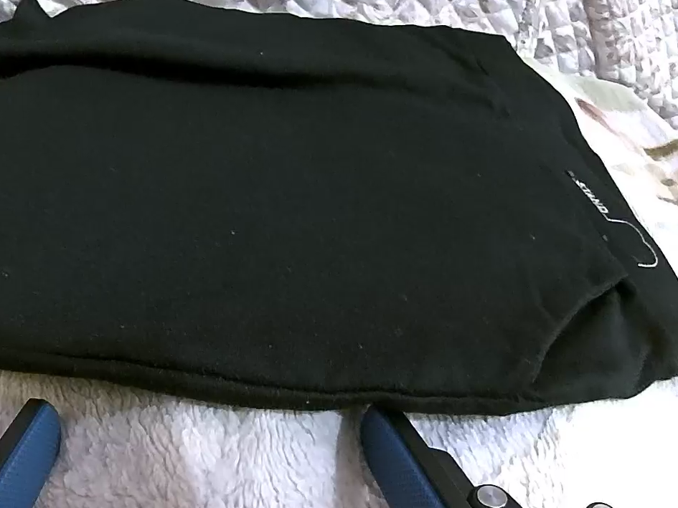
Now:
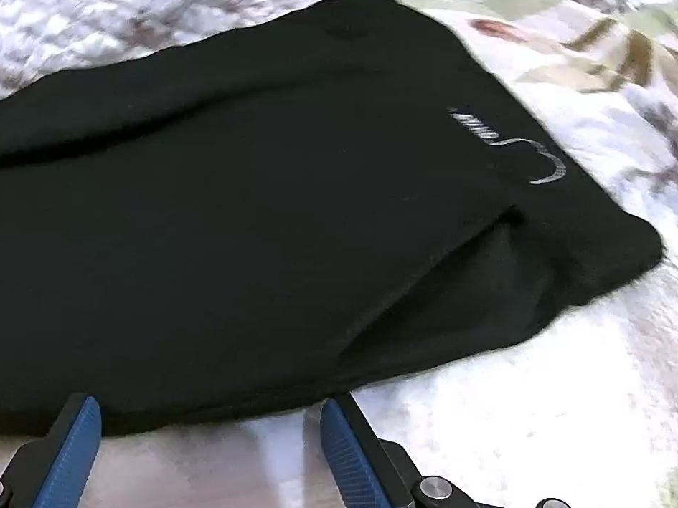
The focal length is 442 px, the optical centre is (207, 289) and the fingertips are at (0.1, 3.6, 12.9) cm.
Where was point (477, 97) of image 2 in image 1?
[585, 170]
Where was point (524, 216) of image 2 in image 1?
[634, 291]
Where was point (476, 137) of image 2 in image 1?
[594, 207]
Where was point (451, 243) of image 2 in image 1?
[587, 295]
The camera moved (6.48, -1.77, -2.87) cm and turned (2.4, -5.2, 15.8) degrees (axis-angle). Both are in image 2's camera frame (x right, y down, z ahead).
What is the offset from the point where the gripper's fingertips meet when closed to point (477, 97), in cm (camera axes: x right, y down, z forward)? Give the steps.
Match in image 1: (585, 170)
Lens distortion: too large to triangulate
Depth by eye: about 19.6 cm
Right of the camera: about 15.1 cm
Down from the camera: about -10.8 cm
Offset = (right, down, depth) - fingertips = (15.1, -10.8, 19.6) - (0.1, 3.6, 12.9) = (15.0, -14.4, 6.7) cm
Between the fingers? no
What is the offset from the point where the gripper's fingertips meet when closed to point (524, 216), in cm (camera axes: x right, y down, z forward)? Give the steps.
Match in image 1: (634, 291)
Lens distortion: too large to triangulate
Depth by eye: about 13.4 cm
Right of the camera: about 12.0 cm
Down from the camera: about -2.8 cm
Offset = (right, down, depth) - fingertips = (12.0, -2.8, 13.4) - (0.1, 3.6, 12.9) = (11.9, -6.4, 0.5) cm
Between the fingers? no
